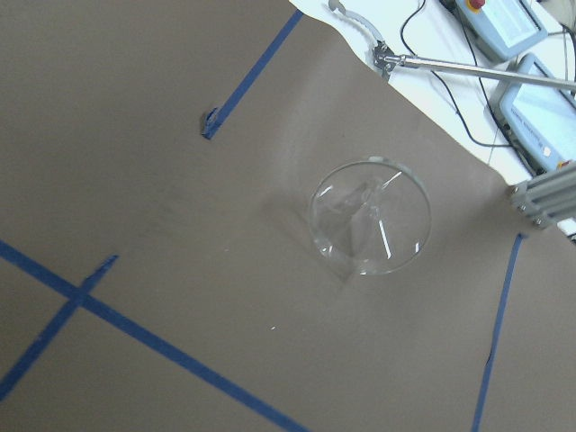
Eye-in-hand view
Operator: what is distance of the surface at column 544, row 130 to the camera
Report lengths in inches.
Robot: 31.1 inches.
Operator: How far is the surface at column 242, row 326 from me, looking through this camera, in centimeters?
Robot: The depth is 36.1 centimeters.
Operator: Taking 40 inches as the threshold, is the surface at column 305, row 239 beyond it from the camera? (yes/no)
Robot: no
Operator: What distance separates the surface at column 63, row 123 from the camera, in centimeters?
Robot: 34.7 centimeters from the camera.
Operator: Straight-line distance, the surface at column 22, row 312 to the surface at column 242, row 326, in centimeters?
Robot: I get 16.5 centimeters.
